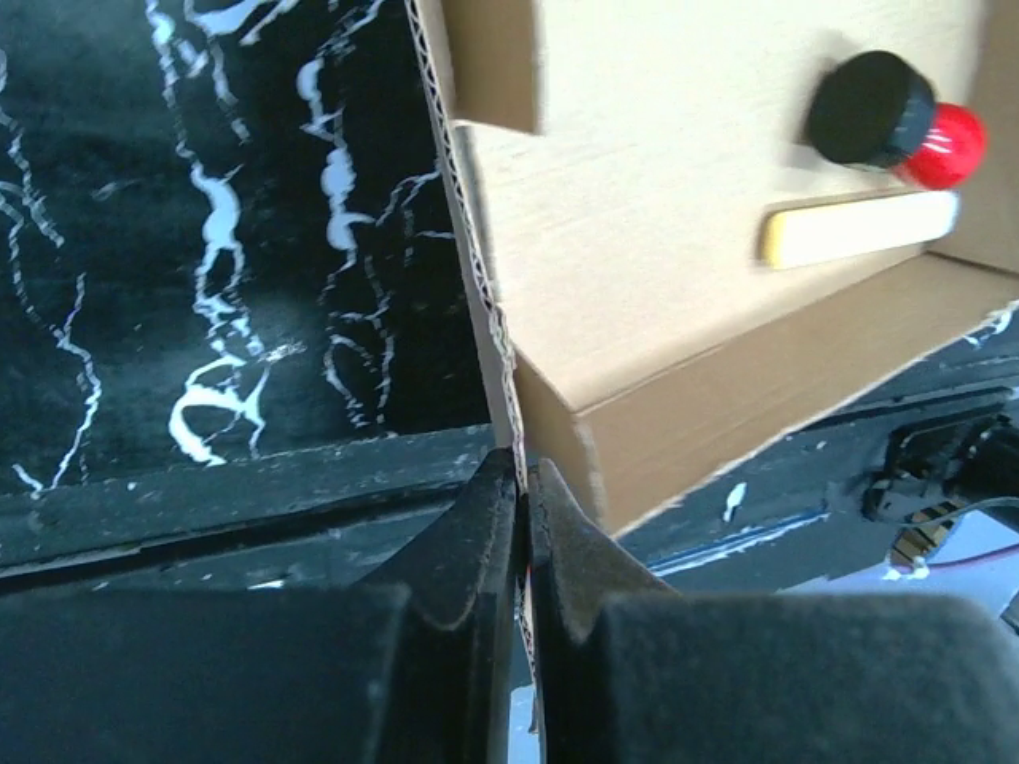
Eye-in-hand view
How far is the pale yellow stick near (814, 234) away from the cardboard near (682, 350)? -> Approximately 7.5cm.
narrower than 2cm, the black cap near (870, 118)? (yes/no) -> No
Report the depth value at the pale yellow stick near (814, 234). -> Depth: 29.2cm.
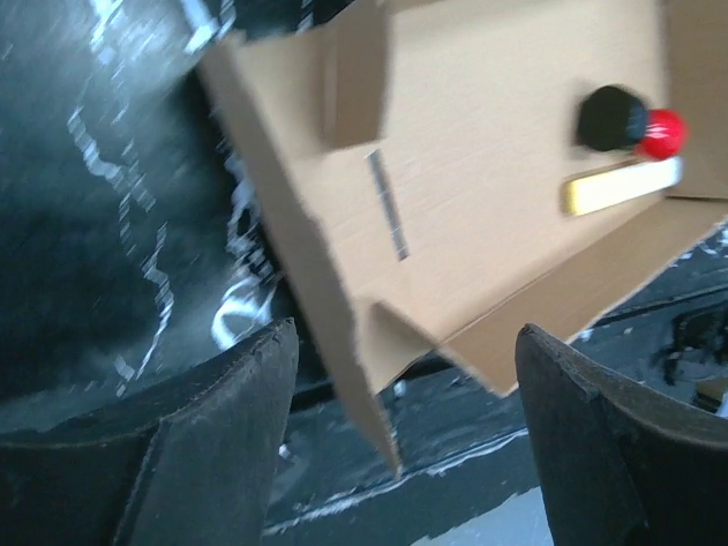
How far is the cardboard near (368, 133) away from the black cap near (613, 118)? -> Approximately 17.6cm.
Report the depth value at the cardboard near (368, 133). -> Depth: 21.0cm.
